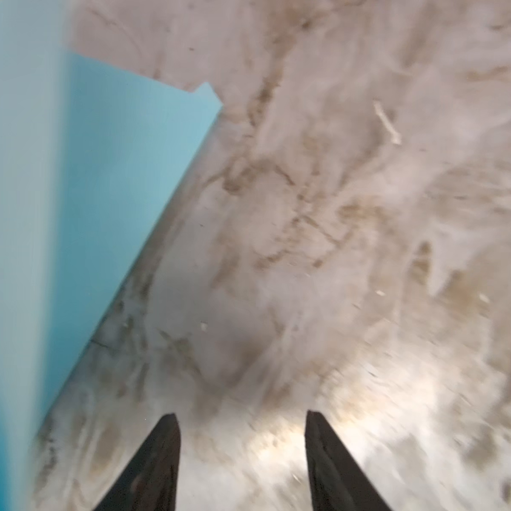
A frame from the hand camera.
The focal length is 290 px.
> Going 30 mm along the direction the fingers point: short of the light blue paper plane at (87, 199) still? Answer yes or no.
Yes.
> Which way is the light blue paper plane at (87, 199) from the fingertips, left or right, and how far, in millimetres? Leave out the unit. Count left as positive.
69
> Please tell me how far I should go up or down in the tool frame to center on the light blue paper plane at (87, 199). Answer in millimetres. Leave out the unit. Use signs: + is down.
-56
